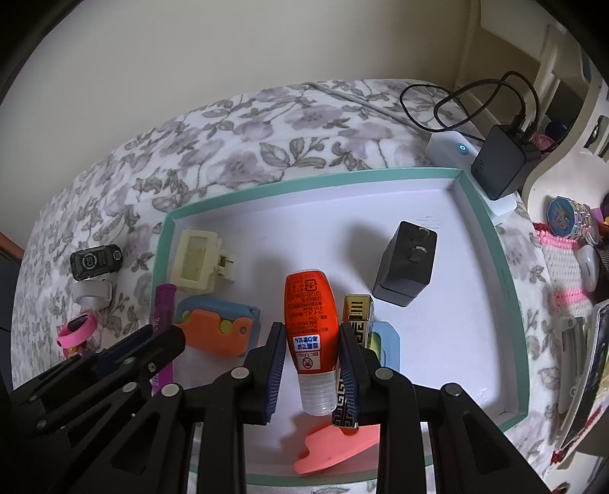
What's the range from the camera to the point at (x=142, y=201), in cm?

25 centimeters

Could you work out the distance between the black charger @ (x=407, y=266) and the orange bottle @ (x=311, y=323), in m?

0.07 meters

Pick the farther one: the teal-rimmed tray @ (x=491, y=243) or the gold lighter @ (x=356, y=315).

the teal-rimmed tray

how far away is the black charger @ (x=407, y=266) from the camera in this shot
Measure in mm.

128 millimeters

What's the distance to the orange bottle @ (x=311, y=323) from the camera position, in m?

0.11 meters

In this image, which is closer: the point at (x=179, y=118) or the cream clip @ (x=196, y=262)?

the cream clip @ (x=196, y=262)

